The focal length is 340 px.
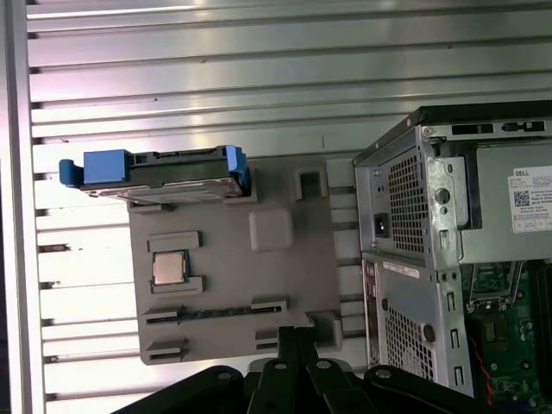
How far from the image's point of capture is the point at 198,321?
364mm

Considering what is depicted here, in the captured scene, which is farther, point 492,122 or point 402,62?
point 402,62

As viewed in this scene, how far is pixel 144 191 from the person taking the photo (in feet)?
0.781

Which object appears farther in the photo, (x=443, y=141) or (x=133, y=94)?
(x=133, y=94)

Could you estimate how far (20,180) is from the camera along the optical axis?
37.7 cm

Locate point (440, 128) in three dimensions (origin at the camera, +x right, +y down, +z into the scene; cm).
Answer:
(10.5, -5.2, 21.6)

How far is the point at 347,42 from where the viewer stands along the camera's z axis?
0.391 meters

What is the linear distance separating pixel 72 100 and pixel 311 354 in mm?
393

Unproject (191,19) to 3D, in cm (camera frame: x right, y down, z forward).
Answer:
(-9.5, -21.9, 38.8)

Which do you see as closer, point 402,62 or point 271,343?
point 271,343

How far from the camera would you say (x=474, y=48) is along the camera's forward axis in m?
0.395

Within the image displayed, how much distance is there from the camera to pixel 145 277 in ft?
1.194

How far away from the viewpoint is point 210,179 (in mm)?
224

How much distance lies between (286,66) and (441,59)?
18.0 cm

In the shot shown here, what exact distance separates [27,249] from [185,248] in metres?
0.179

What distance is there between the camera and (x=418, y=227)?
241 mm

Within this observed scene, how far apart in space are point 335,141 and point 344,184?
0.049 metres

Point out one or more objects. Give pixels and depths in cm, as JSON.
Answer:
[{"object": "processor chip", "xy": [170, 268], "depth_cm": 35.7}, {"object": "disk", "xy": [159, 172], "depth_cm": 22.3}]
